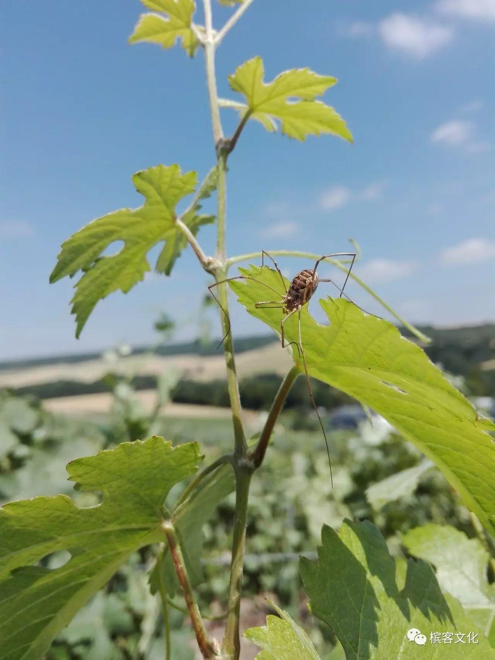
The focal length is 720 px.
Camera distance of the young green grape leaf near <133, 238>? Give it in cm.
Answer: It's 15 cm away.
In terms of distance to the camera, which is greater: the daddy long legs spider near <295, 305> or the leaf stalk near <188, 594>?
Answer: The farther one is the daddy long legs spider.
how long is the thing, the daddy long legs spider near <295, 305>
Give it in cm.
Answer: Estimated 5 cm.
